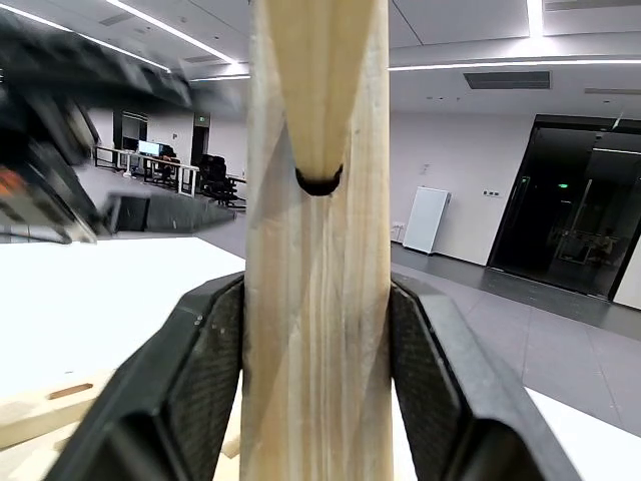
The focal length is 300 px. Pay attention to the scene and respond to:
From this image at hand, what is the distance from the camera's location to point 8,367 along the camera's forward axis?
0.264m

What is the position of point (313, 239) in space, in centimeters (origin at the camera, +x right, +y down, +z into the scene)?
(-0.1, -0.5, 8.3)

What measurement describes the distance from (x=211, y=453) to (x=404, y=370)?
0.049 m

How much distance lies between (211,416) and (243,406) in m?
0.020

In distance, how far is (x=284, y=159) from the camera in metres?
0.084

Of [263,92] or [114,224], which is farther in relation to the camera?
[114,224]

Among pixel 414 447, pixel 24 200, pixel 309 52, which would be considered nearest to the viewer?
pixel 309 52

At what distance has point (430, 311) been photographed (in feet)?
0.224

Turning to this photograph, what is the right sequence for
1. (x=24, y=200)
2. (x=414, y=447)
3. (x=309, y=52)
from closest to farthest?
(x=309, y=52), (x=414, y=447), (x=24, y=200)

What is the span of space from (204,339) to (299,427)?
0.040 meters

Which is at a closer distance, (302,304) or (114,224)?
(302,304)

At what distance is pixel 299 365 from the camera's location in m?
0.084

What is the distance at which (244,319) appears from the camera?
0.282 feet

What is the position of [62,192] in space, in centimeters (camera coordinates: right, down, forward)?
(-11.7, -3.0, 13.8)

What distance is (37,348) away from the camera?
29.9 cm

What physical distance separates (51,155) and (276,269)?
13.0 centimetres

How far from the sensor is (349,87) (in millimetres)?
55

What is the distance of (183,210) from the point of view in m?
0.175

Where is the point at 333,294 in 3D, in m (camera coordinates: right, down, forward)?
(0.004, 0.010, 0.083)

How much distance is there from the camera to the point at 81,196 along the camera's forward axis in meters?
0.144

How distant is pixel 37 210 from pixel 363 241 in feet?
0.488

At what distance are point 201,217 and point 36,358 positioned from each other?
0.831 feet
